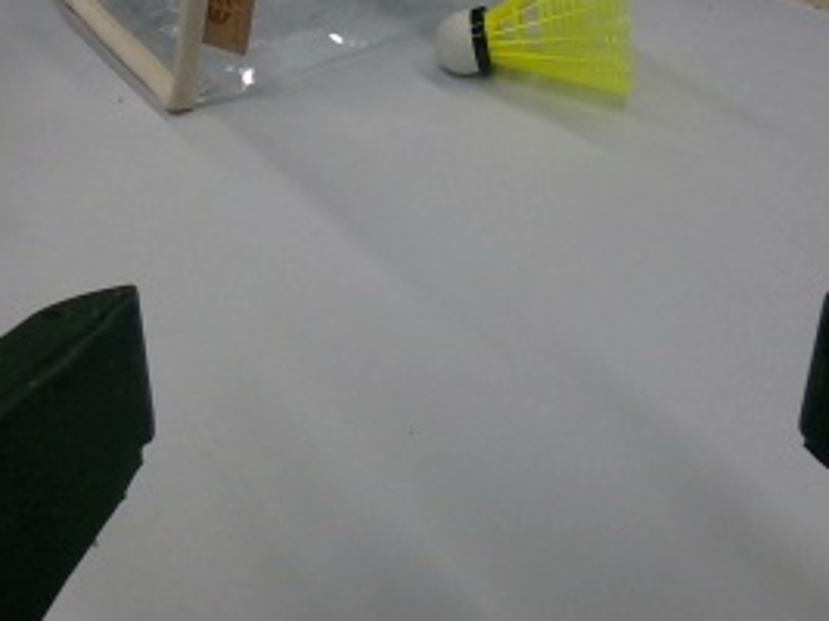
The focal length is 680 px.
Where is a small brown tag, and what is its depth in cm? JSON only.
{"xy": [228, 20], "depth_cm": 25.7}
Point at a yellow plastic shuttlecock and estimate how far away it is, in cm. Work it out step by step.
Location: (554, 32)
Endpoints: (443, 23), (626, 13)
Size in the image = sqrt((626 - 443)^2 + (23 - 13)^2) = 183 px
Real size: about 7.5 cm
Distance = focal length * real size / size in the image = 680 * 7.5 / 183 = 27.9 cm
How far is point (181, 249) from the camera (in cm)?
21.7
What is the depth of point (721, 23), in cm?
34.2
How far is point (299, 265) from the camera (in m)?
0.213
